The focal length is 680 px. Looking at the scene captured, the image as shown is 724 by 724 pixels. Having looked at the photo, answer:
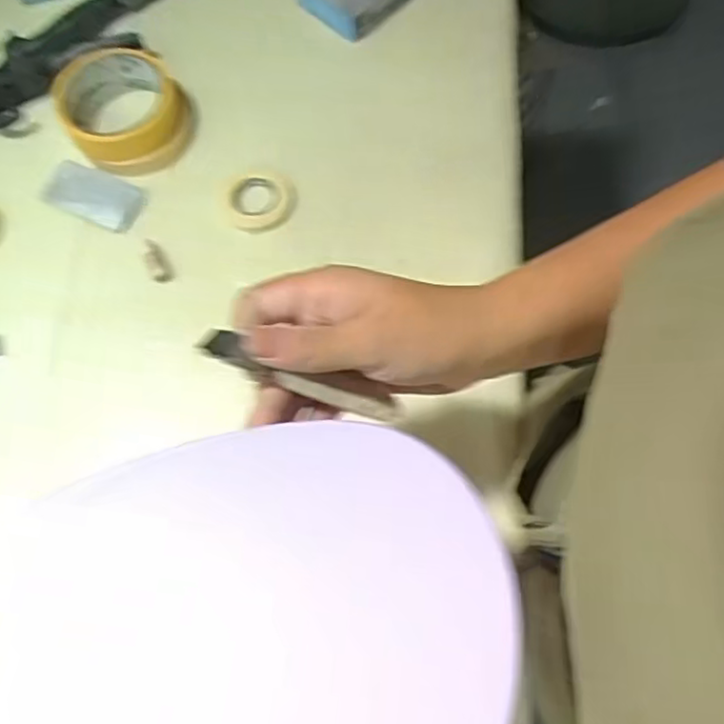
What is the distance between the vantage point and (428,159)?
0.547m

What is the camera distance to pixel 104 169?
532 mm

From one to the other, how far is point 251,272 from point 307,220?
0.192 feet

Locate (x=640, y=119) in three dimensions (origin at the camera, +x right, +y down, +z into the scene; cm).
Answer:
(54.0, -47.0, 132.8)

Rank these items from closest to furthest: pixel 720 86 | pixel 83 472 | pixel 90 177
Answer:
pixel 83 472
pixel 90 177
pixel 720 86

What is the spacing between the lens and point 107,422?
1.583ft

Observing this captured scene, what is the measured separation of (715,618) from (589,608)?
90 mm

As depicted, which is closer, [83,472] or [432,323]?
[432,323]

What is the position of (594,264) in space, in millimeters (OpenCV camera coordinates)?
(104, -44, 305)

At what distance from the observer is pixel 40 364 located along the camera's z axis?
18.51 inches

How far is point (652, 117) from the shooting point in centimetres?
132.3

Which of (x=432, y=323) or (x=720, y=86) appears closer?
(x=432, y=323)

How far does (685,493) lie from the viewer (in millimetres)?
191

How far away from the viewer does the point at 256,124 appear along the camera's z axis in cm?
54.4

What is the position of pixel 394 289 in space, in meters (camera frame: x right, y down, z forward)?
(0.014, -0.031, 0.290)

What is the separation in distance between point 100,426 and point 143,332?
0.073 m

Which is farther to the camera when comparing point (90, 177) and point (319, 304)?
point (90, 177)

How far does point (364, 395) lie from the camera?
31.5cm

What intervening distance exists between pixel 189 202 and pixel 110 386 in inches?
5.99

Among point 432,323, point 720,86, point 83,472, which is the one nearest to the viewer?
point 432,323

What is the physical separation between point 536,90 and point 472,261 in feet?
3.177

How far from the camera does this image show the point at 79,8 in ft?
1.877

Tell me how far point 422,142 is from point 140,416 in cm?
30.9
